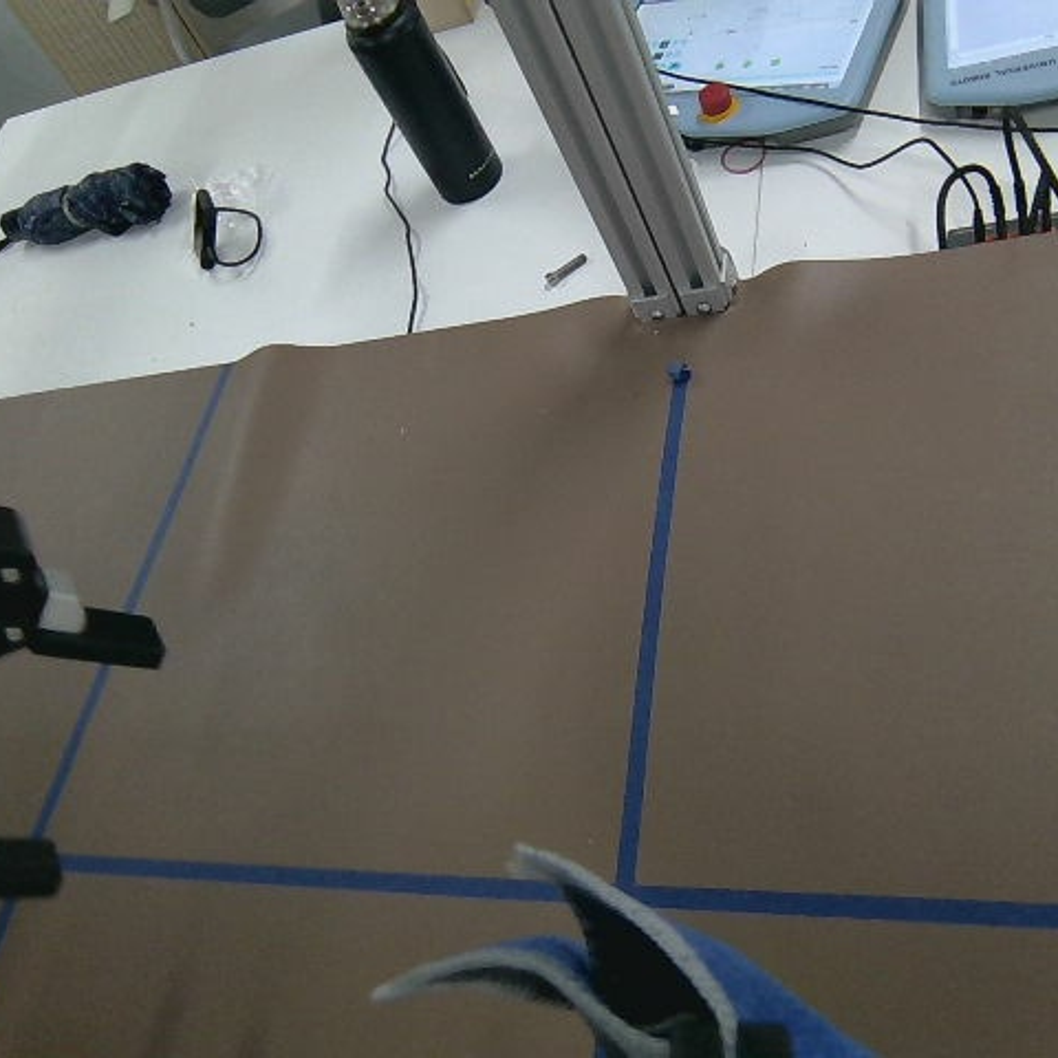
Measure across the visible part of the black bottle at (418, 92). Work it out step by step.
True size ~ 7.0 cm
Edges: (389, 110), (454, 72)
Size in the image = sqrt((454 - 389)**2 + (110 - 72)**2) = 75 px
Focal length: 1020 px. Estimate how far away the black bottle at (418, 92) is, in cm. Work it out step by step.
Distance = focal length * true size / size in the image = 1020 * 7.0 / 75 = 95.2 cm
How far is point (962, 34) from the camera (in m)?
0.862
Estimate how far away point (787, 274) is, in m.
0.675
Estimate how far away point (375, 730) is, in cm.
59.9
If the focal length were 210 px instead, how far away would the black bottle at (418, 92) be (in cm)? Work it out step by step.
Distance = focal length * true size / size in the image = 210 * 7.0 / 75 = 19.6 cm
